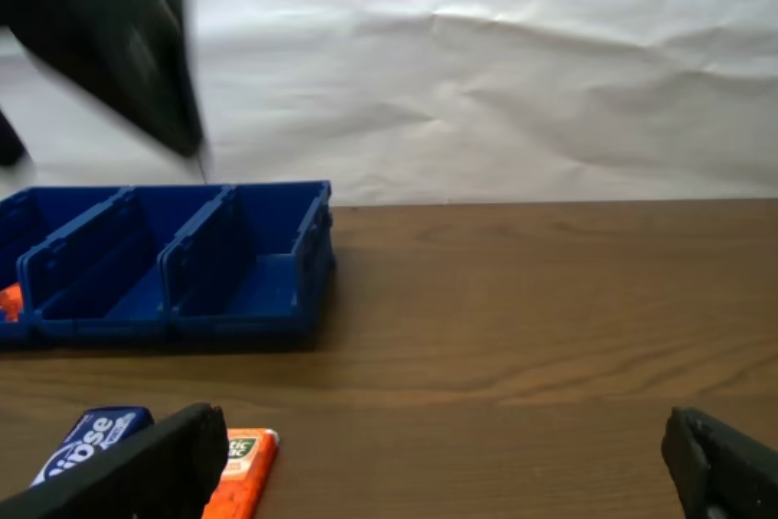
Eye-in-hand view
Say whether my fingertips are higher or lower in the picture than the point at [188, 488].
higher
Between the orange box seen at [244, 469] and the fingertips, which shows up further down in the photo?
the orange box seen at [244, 469]
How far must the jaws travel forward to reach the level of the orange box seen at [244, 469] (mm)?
100 mm
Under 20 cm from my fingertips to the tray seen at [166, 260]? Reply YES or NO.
NO
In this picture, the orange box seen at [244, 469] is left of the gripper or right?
left
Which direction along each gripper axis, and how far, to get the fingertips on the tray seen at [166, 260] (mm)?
left: 208 mm; down: 83 mm; forward: 220 mm
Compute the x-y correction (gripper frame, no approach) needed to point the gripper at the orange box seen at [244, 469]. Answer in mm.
left: 117 mm; down: 150 mm
